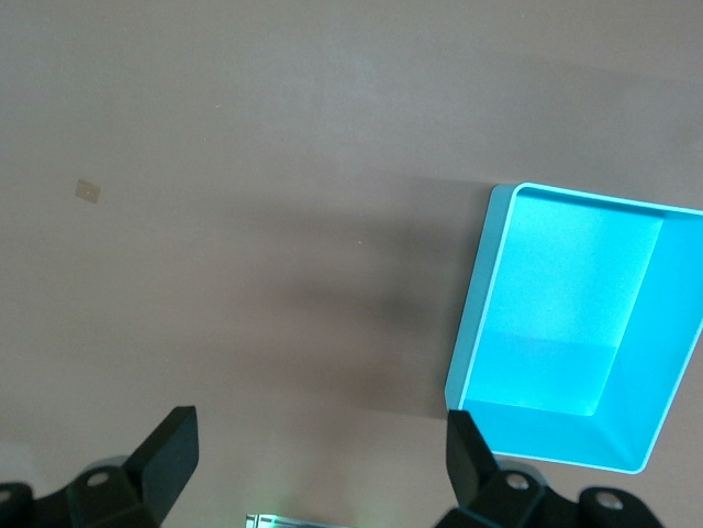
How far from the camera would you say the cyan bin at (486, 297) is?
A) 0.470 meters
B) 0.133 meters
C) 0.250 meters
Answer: A
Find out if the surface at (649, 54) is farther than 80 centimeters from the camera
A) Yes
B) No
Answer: B
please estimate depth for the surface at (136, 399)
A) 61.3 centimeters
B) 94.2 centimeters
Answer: A
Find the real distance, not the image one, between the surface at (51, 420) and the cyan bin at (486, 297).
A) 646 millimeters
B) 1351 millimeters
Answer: A
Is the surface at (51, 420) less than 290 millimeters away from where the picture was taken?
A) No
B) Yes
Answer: A
